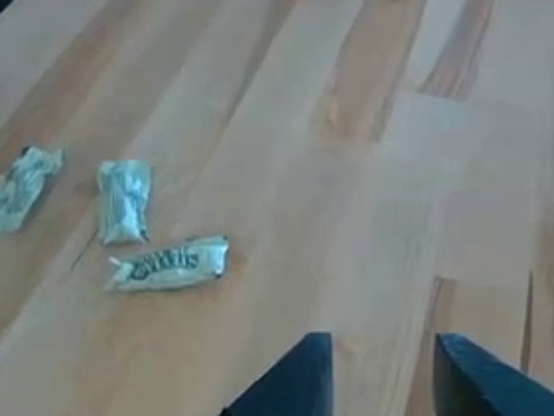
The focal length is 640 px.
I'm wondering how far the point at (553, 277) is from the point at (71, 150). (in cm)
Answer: 26.0 centimeters
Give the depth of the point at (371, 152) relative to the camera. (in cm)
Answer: 35.2 centimeters
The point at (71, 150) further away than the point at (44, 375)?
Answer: yes
